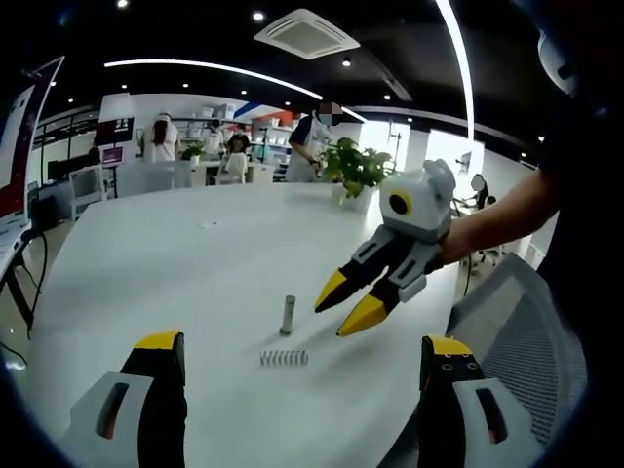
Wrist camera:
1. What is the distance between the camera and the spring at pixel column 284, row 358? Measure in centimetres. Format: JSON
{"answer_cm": 20.6}
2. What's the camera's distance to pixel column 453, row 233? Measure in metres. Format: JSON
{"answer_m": 0.204}
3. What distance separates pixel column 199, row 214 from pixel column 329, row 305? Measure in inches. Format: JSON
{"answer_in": 22.0}
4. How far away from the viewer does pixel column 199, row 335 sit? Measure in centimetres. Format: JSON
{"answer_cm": 20.7}
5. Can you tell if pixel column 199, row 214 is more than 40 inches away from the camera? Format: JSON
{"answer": false}
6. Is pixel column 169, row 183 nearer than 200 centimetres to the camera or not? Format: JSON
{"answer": true}
